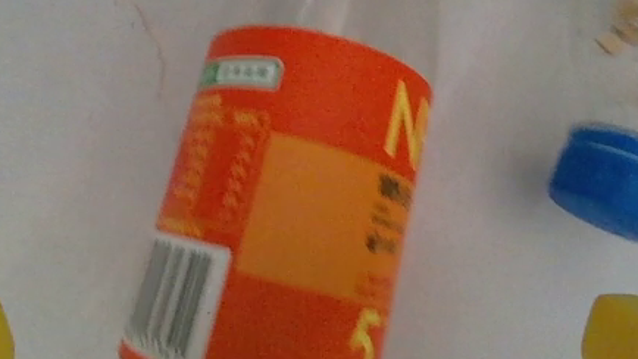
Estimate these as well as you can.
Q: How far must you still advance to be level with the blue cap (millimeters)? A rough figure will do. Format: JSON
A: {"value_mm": 41}
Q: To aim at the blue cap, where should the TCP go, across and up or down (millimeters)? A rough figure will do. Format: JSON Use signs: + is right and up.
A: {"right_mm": 74, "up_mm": 1}
